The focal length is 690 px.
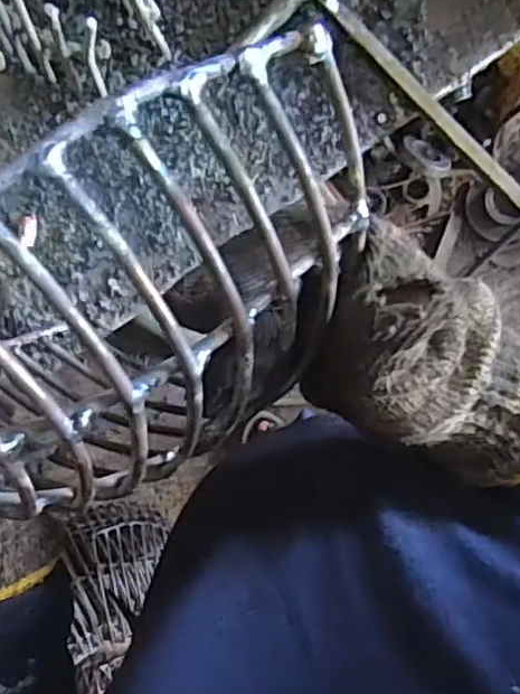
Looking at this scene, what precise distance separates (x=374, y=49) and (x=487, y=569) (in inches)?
12.63

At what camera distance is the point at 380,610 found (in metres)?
0.255

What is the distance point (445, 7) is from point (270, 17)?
0.111 meters

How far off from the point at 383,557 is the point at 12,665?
0.197 m

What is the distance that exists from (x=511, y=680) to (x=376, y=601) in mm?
64

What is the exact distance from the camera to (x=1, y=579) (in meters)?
0.327

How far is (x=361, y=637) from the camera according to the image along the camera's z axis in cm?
24.7

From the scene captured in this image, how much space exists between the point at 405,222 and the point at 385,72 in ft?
2.886

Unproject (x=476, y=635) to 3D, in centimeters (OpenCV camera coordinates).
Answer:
(7.3, 9.8, 22.7)

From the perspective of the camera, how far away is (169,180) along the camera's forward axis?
0.203 meters

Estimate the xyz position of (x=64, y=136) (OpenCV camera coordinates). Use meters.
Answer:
(-0.052, -0.055, 0.189)

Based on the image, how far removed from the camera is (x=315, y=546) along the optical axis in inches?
11.73

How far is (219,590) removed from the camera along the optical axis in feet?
0.946

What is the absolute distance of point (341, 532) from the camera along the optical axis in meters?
0.300

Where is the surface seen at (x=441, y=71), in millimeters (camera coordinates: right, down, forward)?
(112, -168, 453)

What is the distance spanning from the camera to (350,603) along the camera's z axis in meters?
0.264

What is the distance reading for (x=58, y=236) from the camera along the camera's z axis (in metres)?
0.448
